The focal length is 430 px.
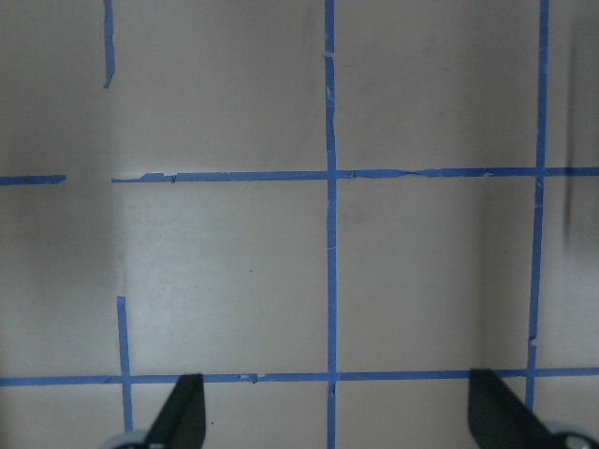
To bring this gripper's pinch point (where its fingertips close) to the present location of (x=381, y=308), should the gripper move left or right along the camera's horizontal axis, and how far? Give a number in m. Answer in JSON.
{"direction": "right", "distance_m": 0.079}

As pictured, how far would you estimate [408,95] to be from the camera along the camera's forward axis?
0.482 meters

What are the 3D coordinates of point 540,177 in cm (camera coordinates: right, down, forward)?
(26.8, -5.1, 49.2)

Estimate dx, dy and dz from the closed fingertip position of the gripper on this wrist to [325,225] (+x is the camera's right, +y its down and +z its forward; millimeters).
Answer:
(12, -55, 337)

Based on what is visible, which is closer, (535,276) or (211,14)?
(211,14)

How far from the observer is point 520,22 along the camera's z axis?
0.475 m

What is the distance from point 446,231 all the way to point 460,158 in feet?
0.276

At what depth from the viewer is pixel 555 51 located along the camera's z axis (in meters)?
0.478

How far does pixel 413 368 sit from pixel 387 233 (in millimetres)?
165

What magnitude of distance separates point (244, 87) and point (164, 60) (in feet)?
0.306

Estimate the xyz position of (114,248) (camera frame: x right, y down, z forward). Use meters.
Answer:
(-0.219, 0.031, 0.498)

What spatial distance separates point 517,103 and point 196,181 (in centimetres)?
37.1

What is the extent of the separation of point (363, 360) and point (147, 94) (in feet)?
1.289

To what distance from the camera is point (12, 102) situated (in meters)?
0.480

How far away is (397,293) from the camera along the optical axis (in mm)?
505

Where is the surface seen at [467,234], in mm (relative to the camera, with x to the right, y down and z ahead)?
(187, 15, 498)

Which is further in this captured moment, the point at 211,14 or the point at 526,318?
the point at 526,318

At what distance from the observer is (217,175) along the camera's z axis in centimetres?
49.0

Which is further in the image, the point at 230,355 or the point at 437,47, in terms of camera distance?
the point at 230,355

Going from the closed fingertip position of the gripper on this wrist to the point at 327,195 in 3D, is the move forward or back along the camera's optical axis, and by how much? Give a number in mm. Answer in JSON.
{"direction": "forward", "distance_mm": 333}

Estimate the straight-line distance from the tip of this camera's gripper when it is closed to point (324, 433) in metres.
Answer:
0.411

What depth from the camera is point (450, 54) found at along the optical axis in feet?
1.568

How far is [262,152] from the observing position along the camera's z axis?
488 mm

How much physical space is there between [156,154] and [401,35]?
30.2cm

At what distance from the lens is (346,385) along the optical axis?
0.515 m
